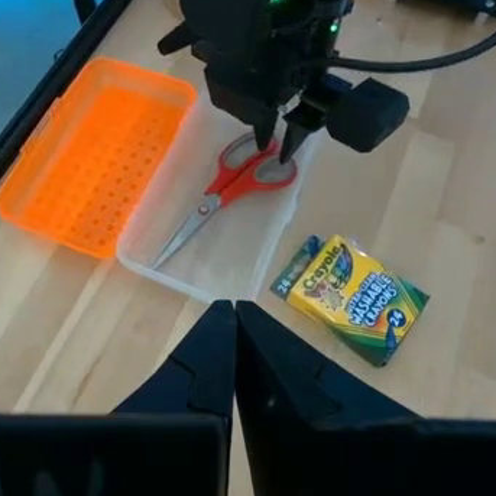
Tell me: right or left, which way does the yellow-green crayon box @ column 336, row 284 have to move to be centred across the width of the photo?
left
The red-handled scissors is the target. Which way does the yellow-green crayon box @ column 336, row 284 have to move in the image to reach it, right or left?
left
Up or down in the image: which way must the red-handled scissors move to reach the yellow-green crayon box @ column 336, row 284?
down
